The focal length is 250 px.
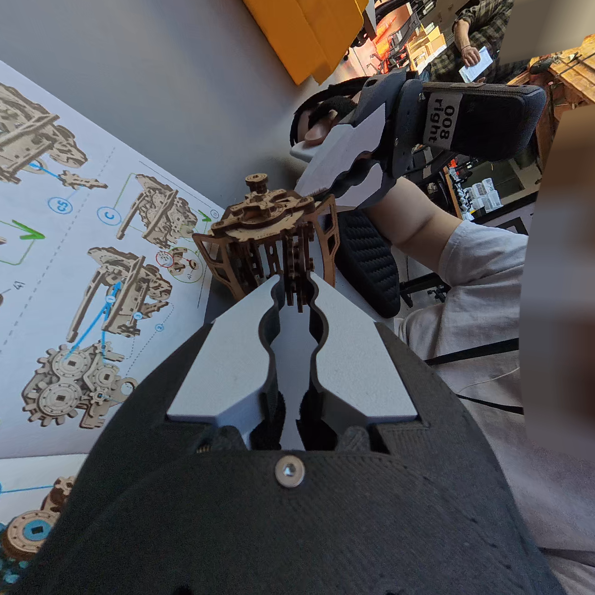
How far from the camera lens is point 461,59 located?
2.35 meters

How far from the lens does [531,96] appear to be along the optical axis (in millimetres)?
160

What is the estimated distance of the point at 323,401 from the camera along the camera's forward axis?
7.0cm

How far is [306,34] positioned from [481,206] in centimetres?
504.0

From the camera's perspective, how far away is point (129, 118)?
0.489 feet

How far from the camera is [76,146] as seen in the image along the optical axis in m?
0.12

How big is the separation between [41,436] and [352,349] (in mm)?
115

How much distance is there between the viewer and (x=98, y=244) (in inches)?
4.72

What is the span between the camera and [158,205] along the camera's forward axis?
0.488ft

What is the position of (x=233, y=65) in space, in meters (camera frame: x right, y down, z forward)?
(-0.063, -0.228, 0.245)

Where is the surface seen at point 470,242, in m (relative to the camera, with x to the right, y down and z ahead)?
(0.273, -0.087, 0.394)

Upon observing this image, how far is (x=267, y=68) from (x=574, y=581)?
0.61 meters

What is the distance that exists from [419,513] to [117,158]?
7.52 inches

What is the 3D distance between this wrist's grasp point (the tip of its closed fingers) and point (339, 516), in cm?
12.1

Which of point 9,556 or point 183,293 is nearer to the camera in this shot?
point 9,556

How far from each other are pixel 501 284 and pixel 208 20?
47.2 centimetres

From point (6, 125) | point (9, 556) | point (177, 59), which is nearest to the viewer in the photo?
point (9, 556)

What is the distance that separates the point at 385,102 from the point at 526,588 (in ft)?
0.77

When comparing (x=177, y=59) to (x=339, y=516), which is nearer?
(x=339, y=516)

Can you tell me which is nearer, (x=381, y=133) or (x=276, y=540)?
(x=276, y=540)

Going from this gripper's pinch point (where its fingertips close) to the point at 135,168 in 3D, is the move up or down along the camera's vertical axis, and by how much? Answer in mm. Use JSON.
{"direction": "up", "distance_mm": 60}

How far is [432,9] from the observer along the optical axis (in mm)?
4525

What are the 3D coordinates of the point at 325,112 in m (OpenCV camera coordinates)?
(0.022, -0.148, 0.199)

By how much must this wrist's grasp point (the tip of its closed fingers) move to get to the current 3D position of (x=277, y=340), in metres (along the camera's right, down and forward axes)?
(-0.015, 0.048, 0.041)

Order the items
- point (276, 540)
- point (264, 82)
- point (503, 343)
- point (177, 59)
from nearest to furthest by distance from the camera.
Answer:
point (276, 540) → point (177, 59) → point (264, 82) → point (503, 343)

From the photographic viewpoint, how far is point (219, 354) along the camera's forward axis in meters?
0.08

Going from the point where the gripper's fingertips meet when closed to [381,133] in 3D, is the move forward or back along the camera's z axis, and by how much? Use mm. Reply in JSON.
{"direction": "forward", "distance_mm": 38}
